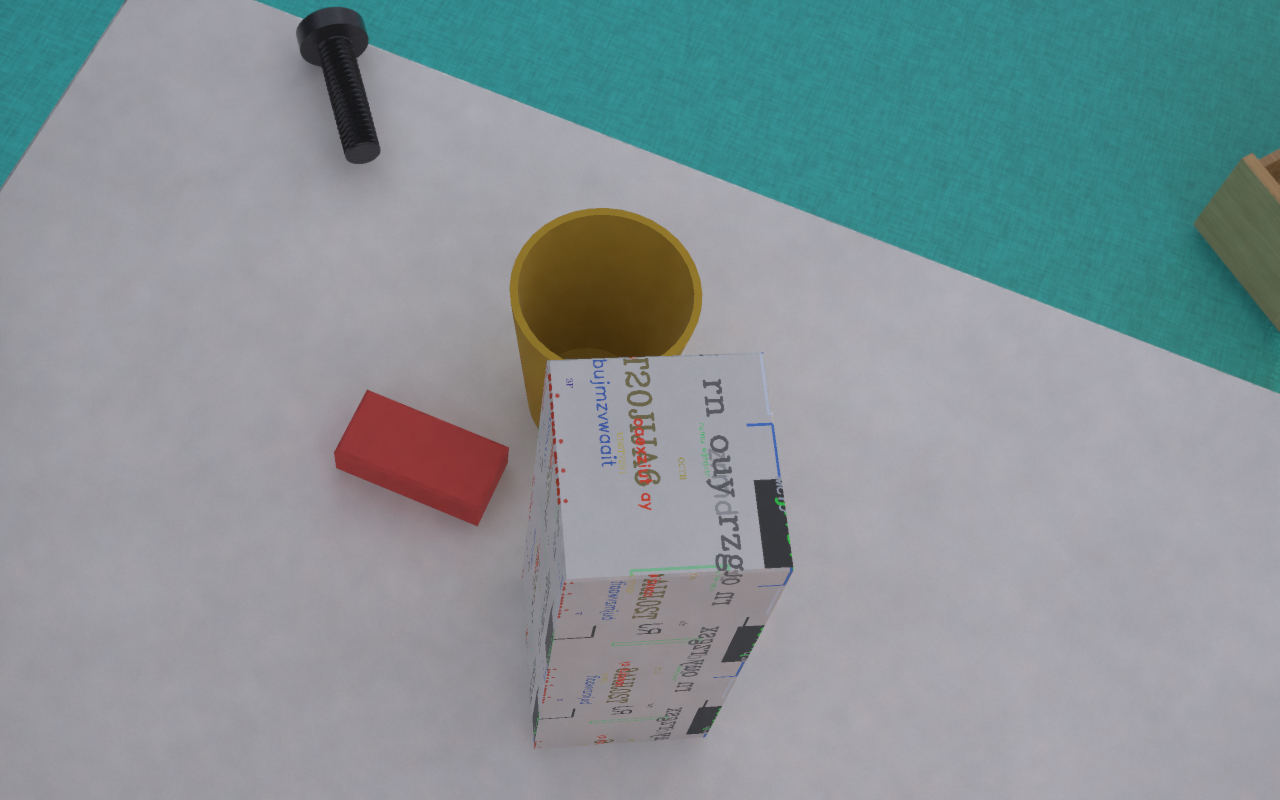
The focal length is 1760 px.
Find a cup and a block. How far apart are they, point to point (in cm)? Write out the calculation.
Cup: pixel (600, 293), depth ≈ 70.1 cm
Block: pixel (421, 457), depth ≈ 69.0 cm
Offset in the image plane ≈ 9.5 cm
Depth offset = 70.1 - 69.0 = 1.1 cm
Total distance = sqrt(offset in the image plane^2 + depth offset^2) = sqrt(9.5^2 + 1.1^2) = 9.6 cm
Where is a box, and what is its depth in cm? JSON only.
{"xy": [649, 544], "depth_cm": 50.0}
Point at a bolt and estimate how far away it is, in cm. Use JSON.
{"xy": [339, 65], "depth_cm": 75.9}
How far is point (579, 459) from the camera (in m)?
0.51
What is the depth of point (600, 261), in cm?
68.3
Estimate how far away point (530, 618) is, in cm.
65.0
